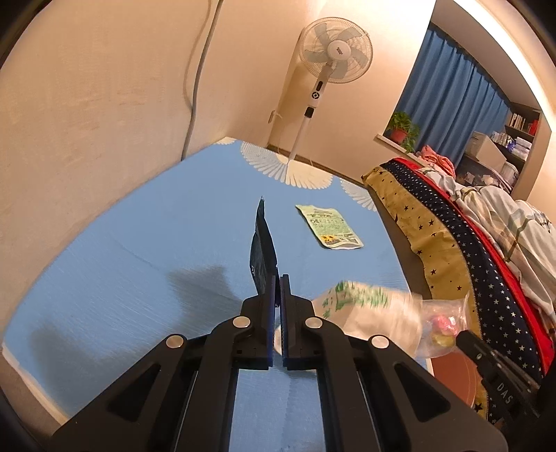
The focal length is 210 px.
[request] what depth is point (376, 266) at
Answer in a sentence.
[reply] Its depth is about 334 mm.
[request] I want the depth gap: how far behind point (362, 304) is point (221, 144)? Tell me briefly.
[reply] Looks like 354 mm.
[request] Which sits in front relative to the camera, point (336, 406) or point (245, 77)? Tell me briefly.
[reply] Should be point (336, 406).
[request] Guess how far point (220, 147) is from the lens. Tell me briefly.
[reply] Looks like 499 mm.
